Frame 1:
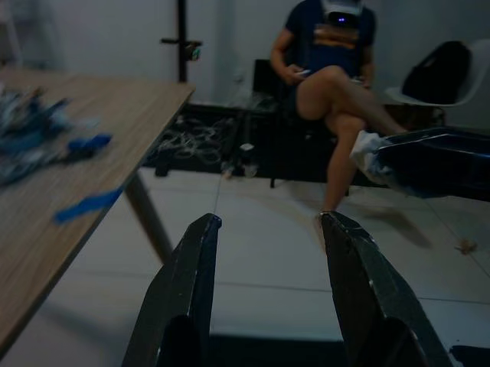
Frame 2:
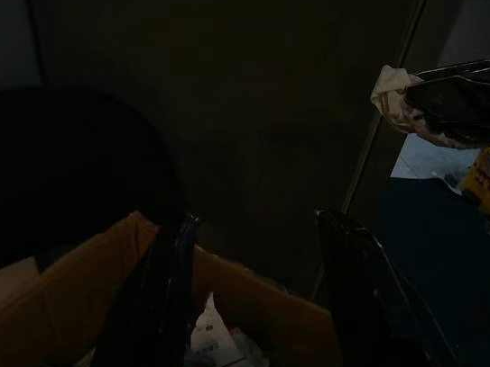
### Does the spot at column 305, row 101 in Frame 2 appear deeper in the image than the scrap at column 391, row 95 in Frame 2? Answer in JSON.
{"answer": true}

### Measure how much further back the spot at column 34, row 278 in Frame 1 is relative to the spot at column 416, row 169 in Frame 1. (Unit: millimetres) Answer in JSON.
{"answer_mm": 86}

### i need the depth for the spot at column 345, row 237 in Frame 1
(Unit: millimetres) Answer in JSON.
{"answer_mm": 89}

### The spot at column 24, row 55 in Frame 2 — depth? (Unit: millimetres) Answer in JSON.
{"answer_mm": 431}

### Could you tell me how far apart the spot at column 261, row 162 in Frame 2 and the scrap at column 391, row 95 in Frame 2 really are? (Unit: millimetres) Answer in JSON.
{"answer_mm": 419}

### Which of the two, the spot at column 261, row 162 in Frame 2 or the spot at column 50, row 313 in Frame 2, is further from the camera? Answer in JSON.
{"answer": "spot at column 261, row 162 in Frame 2"}

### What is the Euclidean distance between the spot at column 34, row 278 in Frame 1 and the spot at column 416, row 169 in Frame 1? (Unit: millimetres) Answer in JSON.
{"answer_mm": 251}

